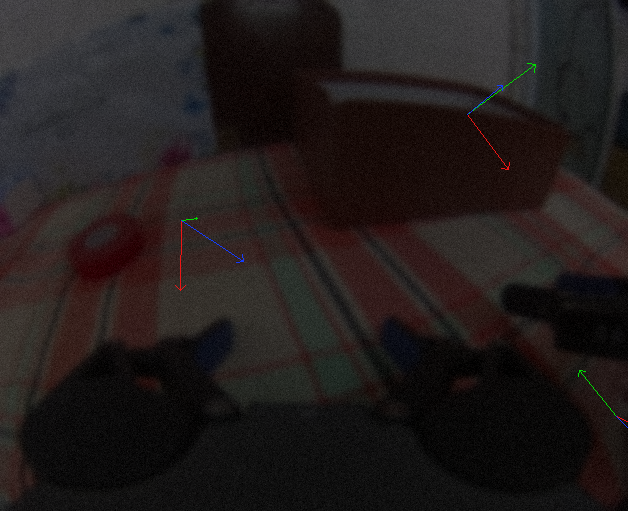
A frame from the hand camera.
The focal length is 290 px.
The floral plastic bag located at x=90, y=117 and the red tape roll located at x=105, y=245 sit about 26.7 cm from each other.
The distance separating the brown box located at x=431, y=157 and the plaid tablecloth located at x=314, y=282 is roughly 13.0 cm.
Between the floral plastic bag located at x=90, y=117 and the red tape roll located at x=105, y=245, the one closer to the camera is the red tape roll.
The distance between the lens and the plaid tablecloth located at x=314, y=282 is 18.6 cm.
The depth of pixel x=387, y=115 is 17.4 cm.
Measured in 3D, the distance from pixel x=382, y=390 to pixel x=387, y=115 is 16.5 cm.
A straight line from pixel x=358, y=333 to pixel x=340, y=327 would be 1.1 cm long.
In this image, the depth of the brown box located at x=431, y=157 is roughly 20.1 cm.
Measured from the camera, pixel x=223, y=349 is 13.0 cm away.
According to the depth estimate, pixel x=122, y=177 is 37.5 cm from the camera.
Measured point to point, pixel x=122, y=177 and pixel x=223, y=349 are 38.1 cm apart.
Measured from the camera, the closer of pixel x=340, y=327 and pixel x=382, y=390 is pixel x=382, y=390.
